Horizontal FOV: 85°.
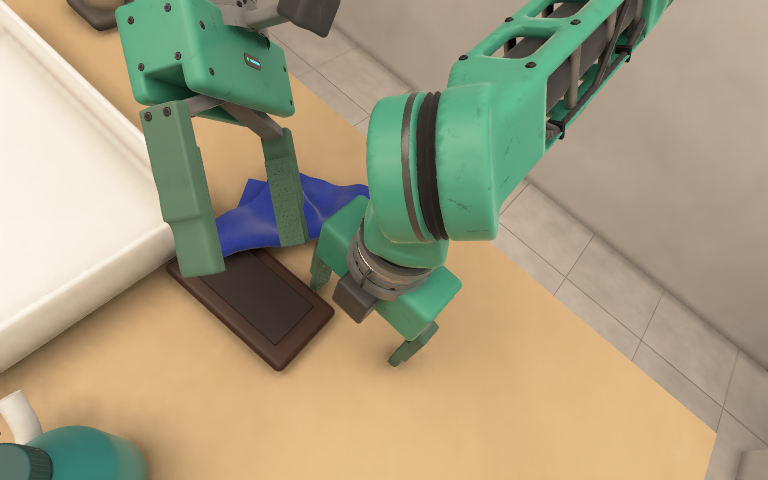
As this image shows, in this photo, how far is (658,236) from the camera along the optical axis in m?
1.616

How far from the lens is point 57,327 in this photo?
1.193 feet

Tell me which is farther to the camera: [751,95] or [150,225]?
[751,95]

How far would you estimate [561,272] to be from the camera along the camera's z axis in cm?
164.8

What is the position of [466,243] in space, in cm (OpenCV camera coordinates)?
(10.5, 0.4, 53.6)

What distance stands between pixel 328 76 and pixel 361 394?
5.705ft

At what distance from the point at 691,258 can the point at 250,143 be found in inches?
67.11

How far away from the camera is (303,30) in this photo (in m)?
2.009

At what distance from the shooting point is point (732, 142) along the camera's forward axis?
1.287 metres

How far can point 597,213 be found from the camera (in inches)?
68.07

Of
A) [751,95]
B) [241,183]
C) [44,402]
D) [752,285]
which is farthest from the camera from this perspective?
[752,285]

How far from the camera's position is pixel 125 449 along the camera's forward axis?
0.986ft

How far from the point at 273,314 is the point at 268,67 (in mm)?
232

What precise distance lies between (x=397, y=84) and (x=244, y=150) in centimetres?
159.6

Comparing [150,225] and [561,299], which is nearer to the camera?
[150,225]

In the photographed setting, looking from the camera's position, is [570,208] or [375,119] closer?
[375,119]

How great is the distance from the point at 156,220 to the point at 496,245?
4.511 ft

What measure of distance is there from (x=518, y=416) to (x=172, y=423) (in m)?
0.334

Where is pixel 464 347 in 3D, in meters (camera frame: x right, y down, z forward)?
(0.089, 0.119, 0.464)

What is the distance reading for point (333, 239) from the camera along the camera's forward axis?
0.322 m

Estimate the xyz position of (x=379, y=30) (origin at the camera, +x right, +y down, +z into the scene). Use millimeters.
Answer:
(-20, -954, 1908)

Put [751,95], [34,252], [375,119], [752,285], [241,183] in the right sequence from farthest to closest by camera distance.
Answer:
[752,285]
[751,95]
[241,183]
[34,252]
[375,119]

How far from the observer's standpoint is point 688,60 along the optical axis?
4.069 ft
